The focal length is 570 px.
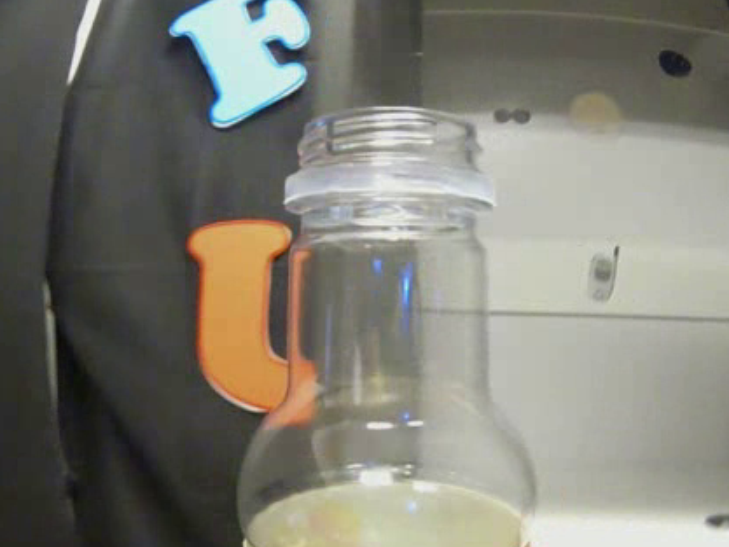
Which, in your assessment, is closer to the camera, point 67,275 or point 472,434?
point 472,434

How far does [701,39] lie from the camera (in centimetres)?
48.9

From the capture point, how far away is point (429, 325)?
3.98 inches

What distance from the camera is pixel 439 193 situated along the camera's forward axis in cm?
10.3

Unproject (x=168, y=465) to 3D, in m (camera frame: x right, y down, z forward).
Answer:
(-0.295, 0.309, 0.742)

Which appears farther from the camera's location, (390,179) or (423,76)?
(423,76)

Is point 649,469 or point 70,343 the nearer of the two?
point 649,469

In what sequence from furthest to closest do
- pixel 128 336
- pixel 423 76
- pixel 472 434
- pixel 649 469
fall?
pixel 128 336 → pixel 423 76 → pixel 649 469 → pixel 472 434

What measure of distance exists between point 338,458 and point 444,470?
0.019 meters

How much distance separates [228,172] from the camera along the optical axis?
0.821m

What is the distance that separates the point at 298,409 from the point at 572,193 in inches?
17.94

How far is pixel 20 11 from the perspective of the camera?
2.442ft

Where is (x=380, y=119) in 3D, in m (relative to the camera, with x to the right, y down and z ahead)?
(0.003, -0.035, 0.107)

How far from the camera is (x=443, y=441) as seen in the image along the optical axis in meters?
0.095

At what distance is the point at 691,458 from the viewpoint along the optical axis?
43.4cm

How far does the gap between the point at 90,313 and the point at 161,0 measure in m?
0.686

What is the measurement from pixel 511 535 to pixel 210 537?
2.544ft

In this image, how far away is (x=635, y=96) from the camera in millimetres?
495

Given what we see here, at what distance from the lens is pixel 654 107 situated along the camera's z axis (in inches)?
19.28

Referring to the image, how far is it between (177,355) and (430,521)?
29.66 inches

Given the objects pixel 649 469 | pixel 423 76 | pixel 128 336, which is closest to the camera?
pixel 649 469

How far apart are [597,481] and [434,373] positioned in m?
0.408

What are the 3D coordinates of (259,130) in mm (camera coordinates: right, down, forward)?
(-160, -253, 825)
